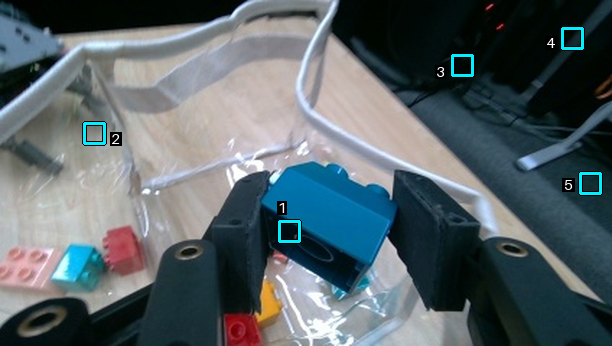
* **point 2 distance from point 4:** 221.6 centimetres
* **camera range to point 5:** 153.8 centimetres
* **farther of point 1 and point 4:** point 4
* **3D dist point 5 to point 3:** 86.5 centimetres
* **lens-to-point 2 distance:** 37.3 centimetres
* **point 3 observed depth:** 173.4 centimetres
